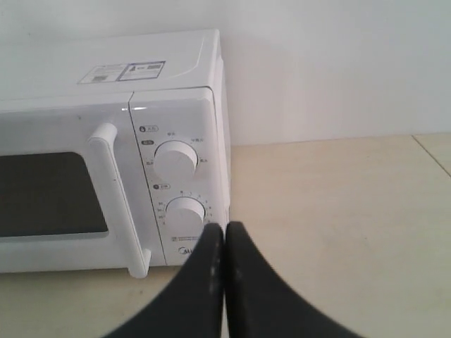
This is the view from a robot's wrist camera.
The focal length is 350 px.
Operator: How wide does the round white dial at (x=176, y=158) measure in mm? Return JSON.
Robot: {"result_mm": 44}
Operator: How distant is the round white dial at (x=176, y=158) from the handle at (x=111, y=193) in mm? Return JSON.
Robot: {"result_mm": 77}
